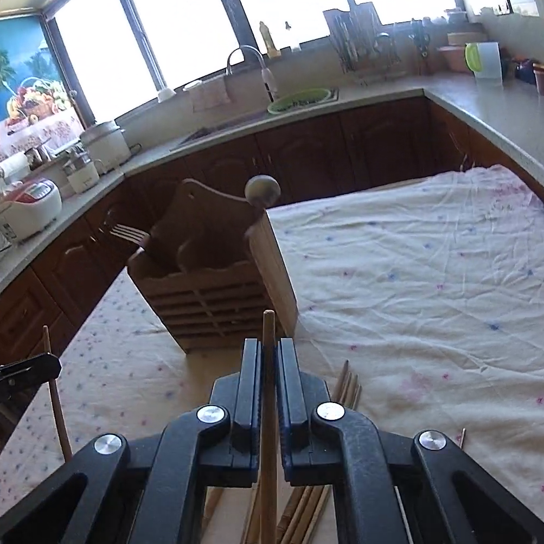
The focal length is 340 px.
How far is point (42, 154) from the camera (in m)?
1.628
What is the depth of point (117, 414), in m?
0.345
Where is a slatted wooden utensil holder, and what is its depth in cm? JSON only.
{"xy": [210, 268], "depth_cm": 32.2}
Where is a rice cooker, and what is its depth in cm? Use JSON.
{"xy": [29, 206], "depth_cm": 110.2}
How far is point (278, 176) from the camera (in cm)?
141.8
